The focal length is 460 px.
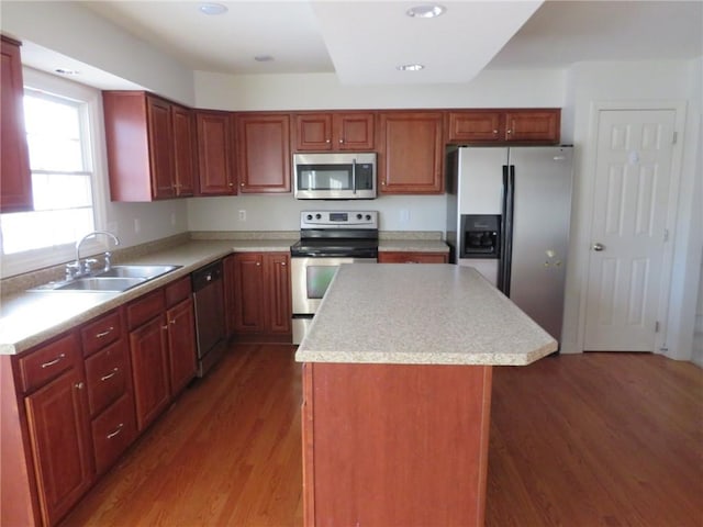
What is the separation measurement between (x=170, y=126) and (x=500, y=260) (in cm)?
280

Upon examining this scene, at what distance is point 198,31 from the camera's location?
115 inches

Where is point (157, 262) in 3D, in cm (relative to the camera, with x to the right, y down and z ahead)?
(-137, 0, 328)

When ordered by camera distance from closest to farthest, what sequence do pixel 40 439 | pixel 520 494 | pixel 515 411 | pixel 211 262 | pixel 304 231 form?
1. pixel 40 439
2. pixel 520 494
3. pixel 515 411
4. pixel 211 262
5. pixel 304 231

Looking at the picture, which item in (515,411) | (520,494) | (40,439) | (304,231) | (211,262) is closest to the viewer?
(40,439)

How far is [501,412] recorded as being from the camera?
2.94 meters

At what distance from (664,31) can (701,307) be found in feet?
7.11

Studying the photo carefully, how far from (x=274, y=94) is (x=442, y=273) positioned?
244 cm

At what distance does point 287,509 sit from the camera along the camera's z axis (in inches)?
80.9

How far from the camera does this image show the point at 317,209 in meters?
4.53

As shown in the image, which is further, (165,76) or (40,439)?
(165,76)

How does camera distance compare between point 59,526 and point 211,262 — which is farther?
point 211,262

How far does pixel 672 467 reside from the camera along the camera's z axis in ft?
7.81

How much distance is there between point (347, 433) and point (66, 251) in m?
2.24

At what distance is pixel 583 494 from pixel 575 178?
252 centimetres

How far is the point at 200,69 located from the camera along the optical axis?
3957mm

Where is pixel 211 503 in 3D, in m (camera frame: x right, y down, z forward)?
(-0.64, 1.09, 2.11)

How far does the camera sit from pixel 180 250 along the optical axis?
153 inches

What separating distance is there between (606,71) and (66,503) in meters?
4.46

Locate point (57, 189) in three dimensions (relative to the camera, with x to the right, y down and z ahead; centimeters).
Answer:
(-179, -45, 282)

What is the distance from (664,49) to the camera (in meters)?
3.38

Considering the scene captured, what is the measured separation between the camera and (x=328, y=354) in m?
1.50

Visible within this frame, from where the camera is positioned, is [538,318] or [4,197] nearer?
[4,197]
